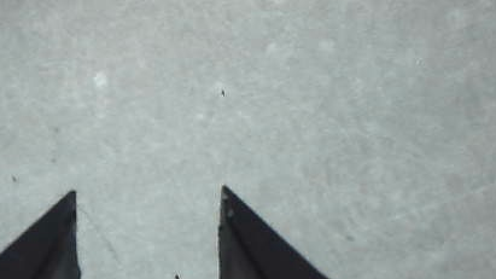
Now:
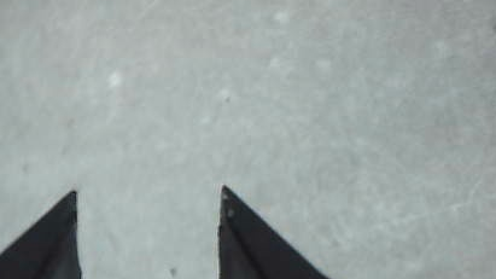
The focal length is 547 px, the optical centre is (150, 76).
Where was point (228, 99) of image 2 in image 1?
[224, 92]
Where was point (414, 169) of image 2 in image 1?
[433, 153]
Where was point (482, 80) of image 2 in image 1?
out of view
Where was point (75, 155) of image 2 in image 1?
[65, 162]
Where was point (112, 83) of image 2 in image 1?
[98, 84]
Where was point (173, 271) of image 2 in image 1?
[177, 277]
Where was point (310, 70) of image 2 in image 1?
[312, 53]
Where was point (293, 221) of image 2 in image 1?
[303, 217]
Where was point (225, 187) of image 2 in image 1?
[224, 187]
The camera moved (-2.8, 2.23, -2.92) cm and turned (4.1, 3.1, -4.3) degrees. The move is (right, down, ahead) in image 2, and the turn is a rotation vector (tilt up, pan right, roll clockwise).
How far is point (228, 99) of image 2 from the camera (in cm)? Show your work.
In image 1: (224, 92)
Lens distortion: small
Without the rotation = (224, 92) rotated by (-4.1, -3.1, 4.3) degrees = (191, 135)
Disparity in x = 191 − 228 = -37 px
Pixels from centre = 191 − 150 = 41 px
Depth = (focal length × move right − pixels from centre × move ahead) / disparity = (547 × (-2.8) − 41 × (-2.92)) / (-37) = (-1531.6 − (-119.72)) / (-37) = -1411.88 / (-37) = 38.2 cm
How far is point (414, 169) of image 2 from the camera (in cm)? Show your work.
In image 1: (433, 153)
Lens distortion: small
Without the rotation = (433, 153) rotated by (-4.1, -3.1, 4.3) degrees = (392, 211)
Disparity in y = 211 − 169 = 42 px
Pixels from centre = 211 − 76 = 135 px
Depth = (focal length × move down − pixels from centre × move ahead) / disparity = (547 × 2.23 − 135 × (-2.92)) / 42 = (1219.81 − (-394.2)) / 42 = 1614.01 / 42 = 38.4 cm
